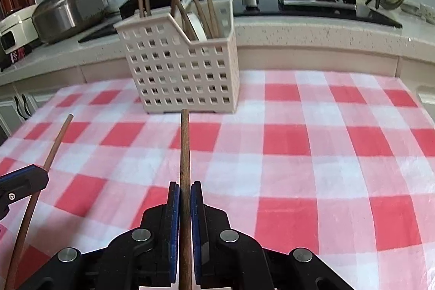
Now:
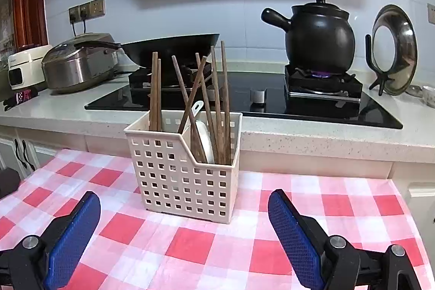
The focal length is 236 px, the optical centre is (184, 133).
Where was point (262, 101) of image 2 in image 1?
[254, 4]
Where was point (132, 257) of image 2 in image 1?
[135, 157]
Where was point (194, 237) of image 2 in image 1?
[198, 128]
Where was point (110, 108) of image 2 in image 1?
[103, 36]
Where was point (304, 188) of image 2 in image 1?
[309, 80]
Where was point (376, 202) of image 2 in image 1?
[387, 94]
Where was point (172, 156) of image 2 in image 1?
[164, 41]
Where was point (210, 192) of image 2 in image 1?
[210, 75]
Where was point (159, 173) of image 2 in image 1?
[155, 64]
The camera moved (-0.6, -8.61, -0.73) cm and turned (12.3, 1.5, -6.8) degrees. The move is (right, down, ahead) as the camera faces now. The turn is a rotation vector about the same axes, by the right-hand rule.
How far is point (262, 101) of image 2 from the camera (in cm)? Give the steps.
Same point in image 1: (254, 4)
Lens distortion: too large to triangulate
Estimated depth ≈ 48.0 cm
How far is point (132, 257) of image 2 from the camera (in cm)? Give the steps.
Same point in image 1: (135, 157)
Lens distortion: too large to triangulate
Estimated depth ≈ 28.1 cm
